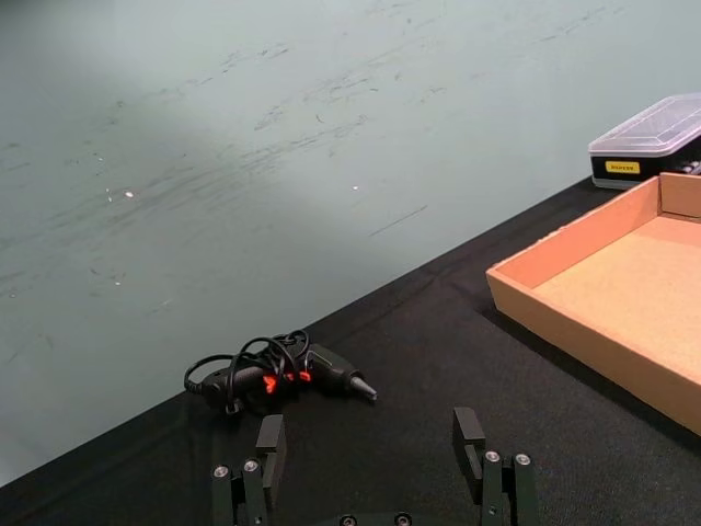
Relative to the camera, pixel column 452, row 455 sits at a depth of 10.4 in.
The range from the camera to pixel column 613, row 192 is 18.8 in.
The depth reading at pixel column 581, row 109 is 32.0 in.
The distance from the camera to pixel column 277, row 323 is 29.8 in.
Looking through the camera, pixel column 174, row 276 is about 26.7 in away.
